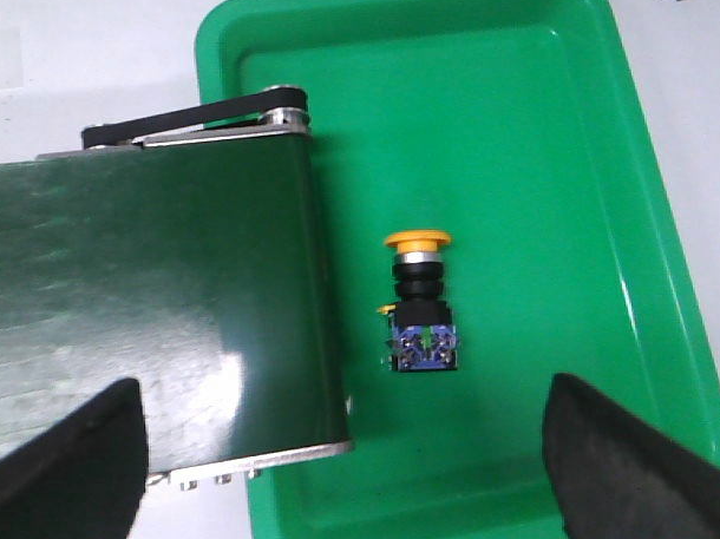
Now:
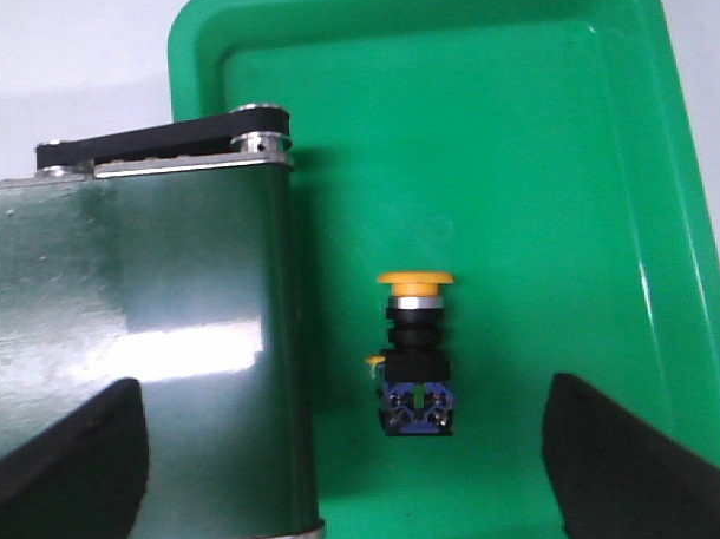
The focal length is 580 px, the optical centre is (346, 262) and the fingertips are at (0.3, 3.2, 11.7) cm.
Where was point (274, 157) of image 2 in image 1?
[296, 128]
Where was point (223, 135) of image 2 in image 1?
[251, 112]
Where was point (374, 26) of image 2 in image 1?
[372, 31]
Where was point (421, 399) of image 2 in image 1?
[428, 340]
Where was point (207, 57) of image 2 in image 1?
[228, 56]
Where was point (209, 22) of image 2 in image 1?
[231, 27]
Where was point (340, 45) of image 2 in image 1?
[342, 48]
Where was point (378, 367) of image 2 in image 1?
[389, 315]
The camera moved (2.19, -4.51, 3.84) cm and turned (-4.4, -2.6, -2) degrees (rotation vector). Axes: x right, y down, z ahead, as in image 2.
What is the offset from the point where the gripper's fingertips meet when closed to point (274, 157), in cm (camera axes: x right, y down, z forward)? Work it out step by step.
Same point in image 1: (296, 128)
Lens distortion: small
Corrected for the turn = (296, 128) rotated by (4.4, 2.6, 2) degrees = (327, 79)
Shift in y = 79 - 157 = -78 px
Pixels from centre = 79 - 262 = -183 px
Depth = (focal length * move down - pixels from centre * move ahead) / shift = (580 * (-4.51) - (-183) * 3.84) / (-78) = (-2615.8 - (-702.72)) / (-78) = -1913.08 / (-78) = 24.5 cm
Right of the camera = (x - centre x) * depth / focal length = (274 - 346) * 24.5 / 580 = -3.0 cm
Down from the camera = (y - centre y) * depth / focal length = (157 - 262) * 24.5 / 580 = -4.4 cm
Offset = (right, down, depth) - fingertips = (-3.0, -4.4, 24.5) - (0.3, 3.2, 11.7) = (-3.3, -7.6, 12.8) cm
Is that point where the fingertips would close? no
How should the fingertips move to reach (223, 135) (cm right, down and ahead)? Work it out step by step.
Same point in image 1: (251, 112)
Lens distortion: small
Corrected for the turn = (251, 112) rotated by (4.4, 2.6, 2) degrees = (282, 62)
Shift in y = 62 - 135 = -73 px
Pixels from centre = 62 - 262 = -200 px
Depth = (focal length * move down - pixels from centre * move ahead) / shift = (580 * (-4.51) - (-200) * 3.84) / (-73) = (-2615.8 - (-768)) / (-73) = -1847.8 / (-73) = 25.3 cm
Right of the camera = (x - centre x) * depth / focal length = (223 - 346) * 25.3 / 580 = -5.4 cm
Down from the camera = (y - centre y) * depth / focal length = (135 - 262) * 25.3 / 580 = -5.5 cm
Offset = (right, down, depth) - fingertips = (-5.4, -5.5, 25.3) - (0.3, 3.2, 11.7) = (-5.7, -8.7, 13.6) cm
Is that point where the fingertips would close? no
